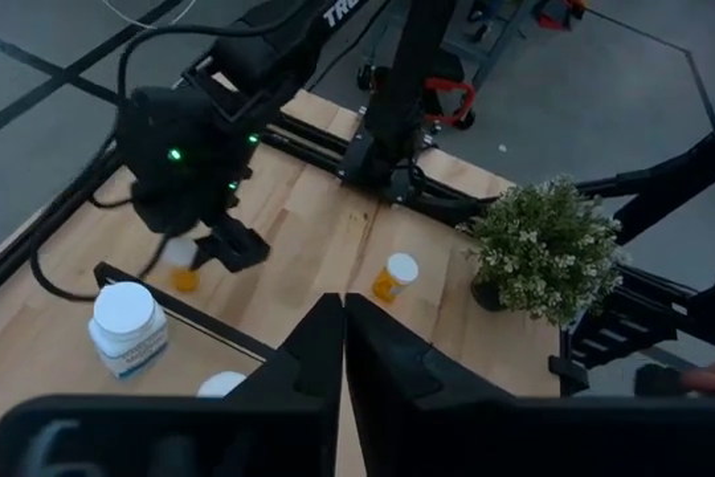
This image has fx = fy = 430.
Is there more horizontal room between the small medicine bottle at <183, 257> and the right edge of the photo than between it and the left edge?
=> yes
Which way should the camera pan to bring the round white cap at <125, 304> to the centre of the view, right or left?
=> left
